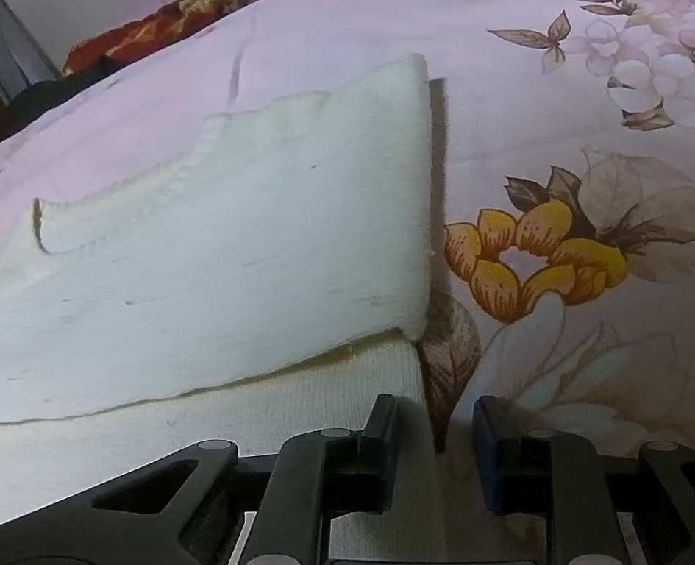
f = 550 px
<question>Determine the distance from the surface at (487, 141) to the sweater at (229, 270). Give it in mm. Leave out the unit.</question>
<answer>123</answer>
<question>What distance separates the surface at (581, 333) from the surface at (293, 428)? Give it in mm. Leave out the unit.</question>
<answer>91</answer>
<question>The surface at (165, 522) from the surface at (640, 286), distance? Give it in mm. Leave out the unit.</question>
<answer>153</answer>
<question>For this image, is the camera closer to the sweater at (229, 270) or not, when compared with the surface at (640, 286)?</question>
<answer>no</answer>
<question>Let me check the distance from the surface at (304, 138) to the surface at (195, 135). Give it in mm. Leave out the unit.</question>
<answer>92</answer>
